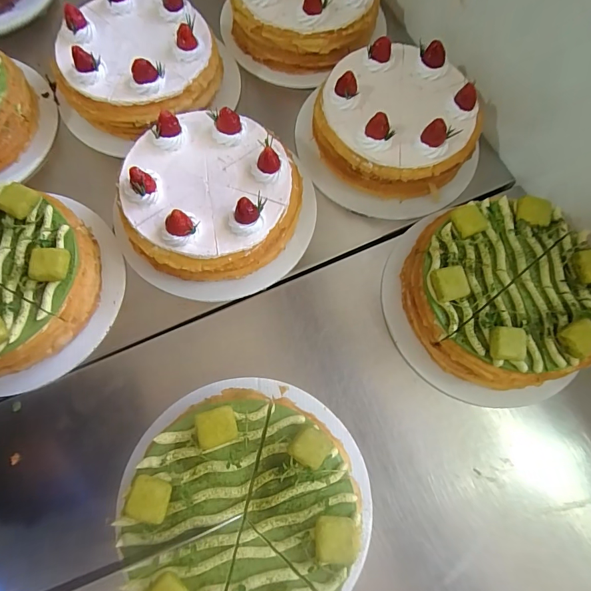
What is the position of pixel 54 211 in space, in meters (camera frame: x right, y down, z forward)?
(-0.223, -0.077, 0.359)

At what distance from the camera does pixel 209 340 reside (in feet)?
1.252

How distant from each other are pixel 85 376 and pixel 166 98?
29.4 cm

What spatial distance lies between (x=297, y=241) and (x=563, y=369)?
0.269 meters

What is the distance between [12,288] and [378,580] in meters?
0.399

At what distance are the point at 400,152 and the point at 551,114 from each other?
0.546ft

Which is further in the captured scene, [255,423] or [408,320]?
[408,320]

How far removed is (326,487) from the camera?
29.4 centimetres

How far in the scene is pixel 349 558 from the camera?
26.4cm

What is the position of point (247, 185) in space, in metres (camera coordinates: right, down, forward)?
(-0.047, -0.105, 0.376)

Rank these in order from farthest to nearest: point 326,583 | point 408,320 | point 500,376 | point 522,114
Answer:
point 522,114 → point 408,320 → point 500,376 → point 326,583

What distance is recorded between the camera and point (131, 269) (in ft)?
1.306

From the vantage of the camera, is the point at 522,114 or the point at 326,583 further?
the point at 522,114

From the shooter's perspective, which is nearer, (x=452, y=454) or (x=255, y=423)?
(x=255, y=423)

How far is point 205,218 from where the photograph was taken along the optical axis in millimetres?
361

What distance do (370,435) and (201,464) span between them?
0.524ft

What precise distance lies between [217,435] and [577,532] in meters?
0.332

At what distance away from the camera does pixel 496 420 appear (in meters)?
0.370

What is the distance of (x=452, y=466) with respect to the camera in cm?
35.3

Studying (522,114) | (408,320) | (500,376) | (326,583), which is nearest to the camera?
(326,583)

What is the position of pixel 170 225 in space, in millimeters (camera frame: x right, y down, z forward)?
(-110, -61, 341)

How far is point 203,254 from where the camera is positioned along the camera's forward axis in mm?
350

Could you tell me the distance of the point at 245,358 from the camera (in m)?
0.379
